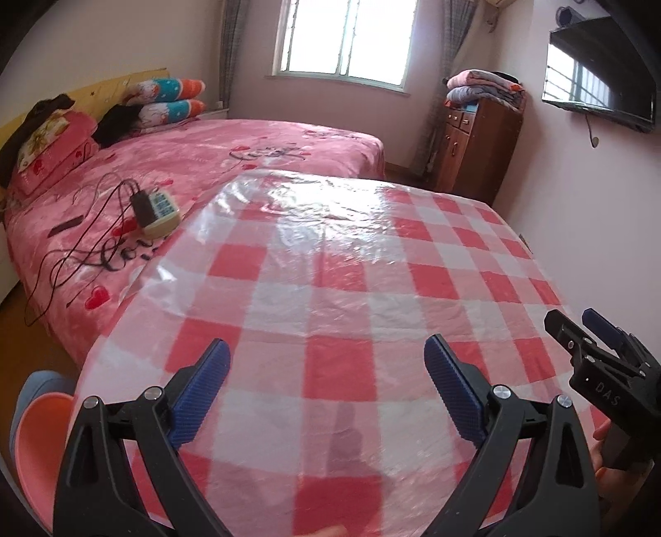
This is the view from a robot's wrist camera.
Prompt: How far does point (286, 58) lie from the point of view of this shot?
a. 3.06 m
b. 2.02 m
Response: b

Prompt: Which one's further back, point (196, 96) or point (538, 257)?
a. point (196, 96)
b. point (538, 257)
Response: a

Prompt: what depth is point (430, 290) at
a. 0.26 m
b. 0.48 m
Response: a

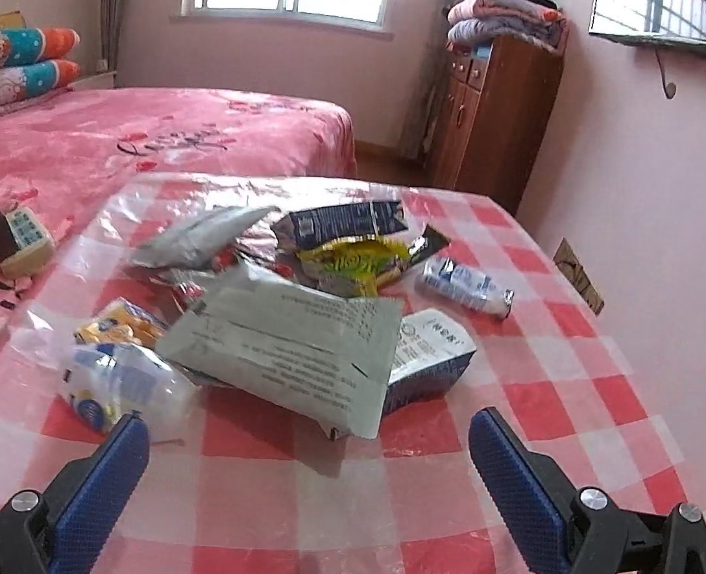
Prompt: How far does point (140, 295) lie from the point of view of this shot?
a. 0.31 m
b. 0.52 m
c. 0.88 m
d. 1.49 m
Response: a

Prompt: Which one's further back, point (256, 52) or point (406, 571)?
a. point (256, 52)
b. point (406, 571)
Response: a

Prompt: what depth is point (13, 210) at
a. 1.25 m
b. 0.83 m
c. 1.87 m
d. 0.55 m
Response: d

